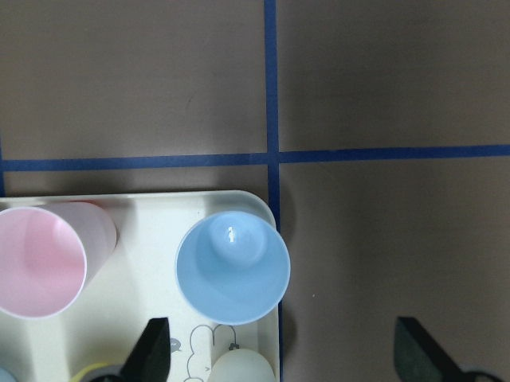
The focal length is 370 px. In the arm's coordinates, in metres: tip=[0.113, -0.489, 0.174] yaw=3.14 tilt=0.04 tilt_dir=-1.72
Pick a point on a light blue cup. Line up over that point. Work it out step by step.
Light blue cup: pixel (233, 263)
Spot straight below the gripper: (274, 258)
Offset right in the picture: about -0.035 m
Offset up in the picture: about -0.016 m
Picture right, in the arm's axes = (cos(yaw), sin(yaw)) = (cos(3.14), sin(3.14)) = (-1.000, 0.002)
Picture up, in the arm's axes = (-sin(yaw), cos(yaw)) = (-0.002, -1.000)
Move = offset right * picture right + offset up * picture up = -0.035 * (-1.000, 0.002) + (-0.016) * (-0.002, -1.000) = (0.035, 0.016) m
New position = tip + move = (0.113, -0.489) + (0.035, 0.016) = (0.148, -0.473) m
Length of the move = sqrt(0.035^2 + 0.016^2) = 0.038 m
Lined up to begin with (within 0.02 m)? 0.038 >= 0.02, so no
